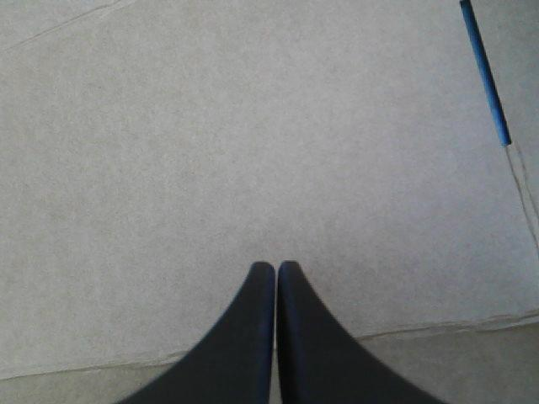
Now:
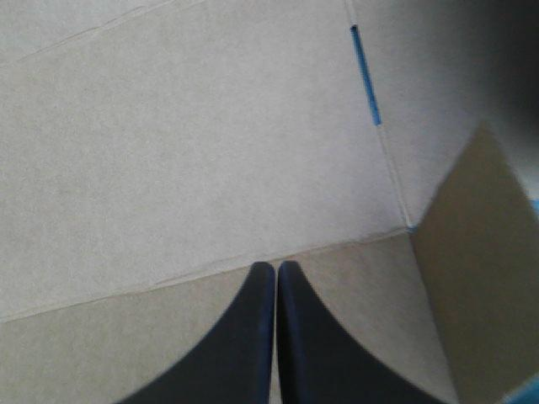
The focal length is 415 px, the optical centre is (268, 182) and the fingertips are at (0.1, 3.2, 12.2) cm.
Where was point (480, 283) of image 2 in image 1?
out of view
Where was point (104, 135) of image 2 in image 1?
[111, 145]
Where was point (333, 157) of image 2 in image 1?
[434, 191]
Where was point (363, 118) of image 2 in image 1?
[482, 134]
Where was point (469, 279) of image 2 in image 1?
out of view
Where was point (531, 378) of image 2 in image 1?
out of view
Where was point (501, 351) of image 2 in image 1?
out of view
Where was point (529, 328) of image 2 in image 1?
out of view
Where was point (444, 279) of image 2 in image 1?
out of view
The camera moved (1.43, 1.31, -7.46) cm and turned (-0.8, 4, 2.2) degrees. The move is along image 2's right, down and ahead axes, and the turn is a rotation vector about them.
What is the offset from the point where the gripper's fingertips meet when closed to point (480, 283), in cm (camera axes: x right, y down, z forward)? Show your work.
Match in image 1: out of view, so can't triangulate
Depth by eye ≈ 16.0 cm
Right of the camera = (x − centre x) × depth / focal length = (480 − 268) × 16.0 / 415 = 8.2 cm
Down from the camera = (y − centre y) × depth / focal length = (283 − 182) × 16.0 / 415 = 3.9 cm
From the fingertips = (right, down, depth) − fingertips = (8.2, 3.9, 16.0) − (0.1, 3.2, 12.2) = (8.1, 0.7, 3.8) cm
If I closed now, would that point be between the fingertips? no
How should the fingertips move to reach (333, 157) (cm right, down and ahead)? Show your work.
Match in image 1: (434, 191)
Lens distortion: small
With the camera's turn undone = (434, 191) rotated by (0.8, -4, -2.2) degrees = (401, 179)
Shift in x = 401 − 333 = 68 px
Pixels from centre = 401 − 268 = 133 px
Depth = (focal length × move right − pixels from centre × move ahead) / shift = (415 × 1.43 − 133 × (-7.46)) / 68 = (593.45 − (-992.18)) / 68 = 1585.63 / 68 = 23.3 cm
Right of the camera = (x − centre x) × depth / focal length = (333 − 268) × 23.3 / 415 = 3.6 cm
Down from the camera = (y − centre y) × depth / focal length = (157 − 182) × 23.3 / 415 = -1.4 cm
From the fingertips = (right, down, depth) − fingertips = (3.6, -1.4, 23.3) − (0.1, 3.2, 12.2) = (3.5, -4.6, 11.1) cm
If I closed now, would that point be between the fingertips? no
